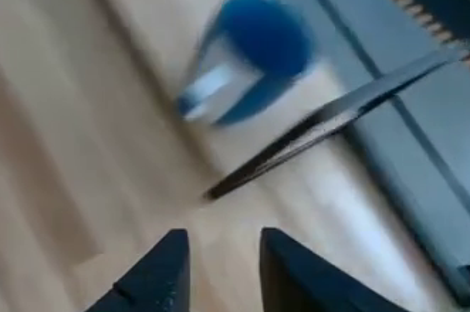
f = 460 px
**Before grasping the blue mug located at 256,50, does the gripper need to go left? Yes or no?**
no

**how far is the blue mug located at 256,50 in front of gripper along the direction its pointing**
28.5 centimeters forward.

